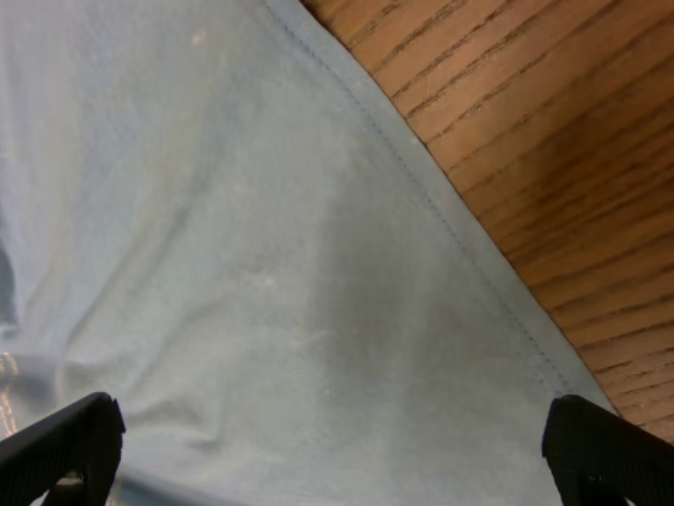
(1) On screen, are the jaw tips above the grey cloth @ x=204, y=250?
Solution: No.
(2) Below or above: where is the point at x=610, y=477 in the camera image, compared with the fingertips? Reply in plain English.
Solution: In the camera image, the point at x=610, y=477 is below the fingertips.
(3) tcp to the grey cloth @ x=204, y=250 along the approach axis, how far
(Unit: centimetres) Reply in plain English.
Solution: 10.6 centimeters more.
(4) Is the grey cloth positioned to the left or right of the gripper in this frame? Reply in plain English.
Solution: Left, that's it.
